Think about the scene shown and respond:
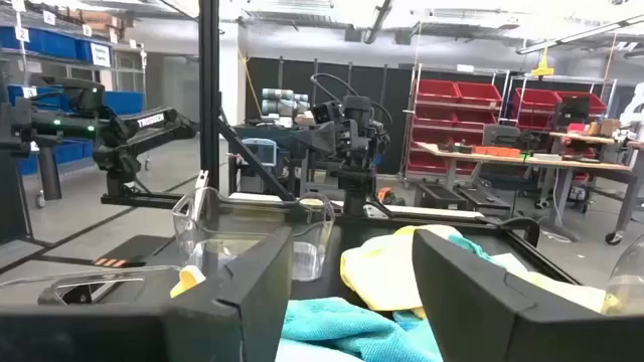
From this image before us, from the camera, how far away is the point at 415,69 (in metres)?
4.618

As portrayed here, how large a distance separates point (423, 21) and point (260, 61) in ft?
8.033

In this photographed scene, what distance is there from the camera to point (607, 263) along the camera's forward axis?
2665mm

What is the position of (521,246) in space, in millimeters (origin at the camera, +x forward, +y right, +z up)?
(704, 431, -138)

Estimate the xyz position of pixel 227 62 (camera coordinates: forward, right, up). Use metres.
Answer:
(4.850, -1.439, 1.804)

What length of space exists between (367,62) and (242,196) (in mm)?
4438

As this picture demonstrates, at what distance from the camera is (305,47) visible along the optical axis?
4.857m

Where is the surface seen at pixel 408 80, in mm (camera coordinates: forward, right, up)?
(4679, 1208, 1477)

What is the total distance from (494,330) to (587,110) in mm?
5332

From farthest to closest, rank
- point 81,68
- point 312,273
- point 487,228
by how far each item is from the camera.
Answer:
point 81,68 → point 487,228 → point 312,273

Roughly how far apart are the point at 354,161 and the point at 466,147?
2759mm

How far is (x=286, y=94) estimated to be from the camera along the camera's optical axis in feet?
9.461

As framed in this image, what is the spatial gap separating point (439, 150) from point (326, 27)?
2.809 meters

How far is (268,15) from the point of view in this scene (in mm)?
4743

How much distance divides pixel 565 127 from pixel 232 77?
4677 mm

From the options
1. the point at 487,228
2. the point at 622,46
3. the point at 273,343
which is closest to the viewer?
the point at 273,343

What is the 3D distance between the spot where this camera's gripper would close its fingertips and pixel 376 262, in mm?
392

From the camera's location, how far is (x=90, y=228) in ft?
8.386

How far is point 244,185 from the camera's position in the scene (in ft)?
9.533

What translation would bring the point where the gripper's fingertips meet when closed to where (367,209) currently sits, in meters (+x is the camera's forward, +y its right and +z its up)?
(0.716, 0.100, -0.048)

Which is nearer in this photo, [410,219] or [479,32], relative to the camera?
[410,219]

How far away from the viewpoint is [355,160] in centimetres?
74.1

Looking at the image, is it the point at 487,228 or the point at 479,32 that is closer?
the point at 487,228

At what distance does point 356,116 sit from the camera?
68.8cm

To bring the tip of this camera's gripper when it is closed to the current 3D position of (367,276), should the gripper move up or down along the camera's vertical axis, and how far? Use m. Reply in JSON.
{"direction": "down", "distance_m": 0.112}

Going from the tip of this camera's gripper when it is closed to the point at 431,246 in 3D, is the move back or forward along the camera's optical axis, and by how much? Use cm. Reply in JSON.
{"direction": "back", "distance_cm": 1.9}

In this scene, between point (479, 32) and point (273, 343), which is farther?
point (479, 32)
